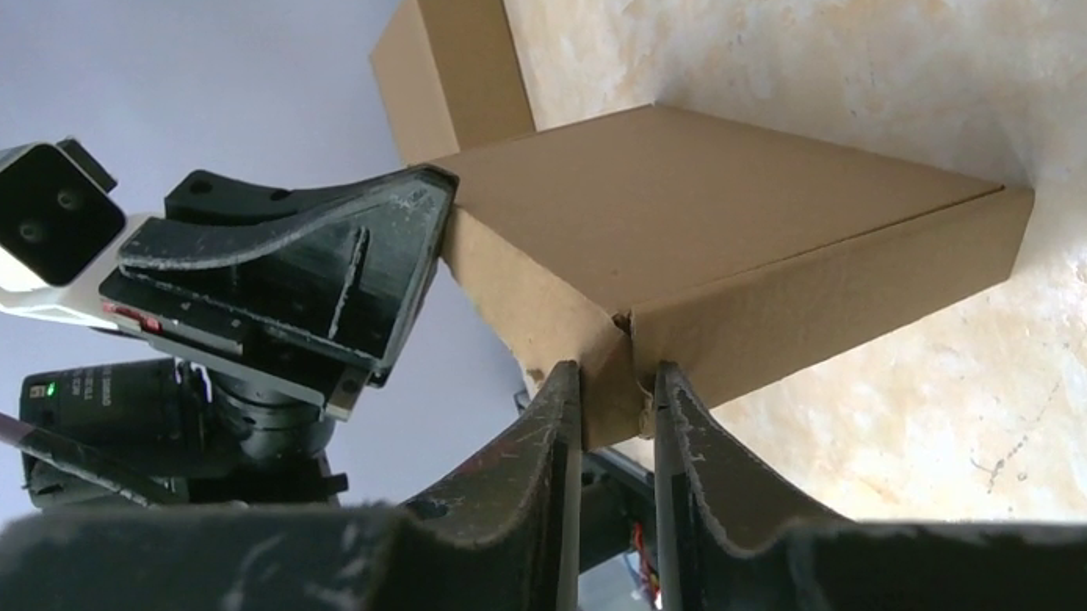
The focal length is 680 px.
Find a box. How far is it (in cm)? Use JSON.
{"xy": [722, 246], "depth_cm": 16.7}
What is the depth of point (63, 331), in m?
0.632
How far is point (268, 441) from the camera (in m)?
0.309
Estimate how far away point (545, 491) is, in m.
0.079
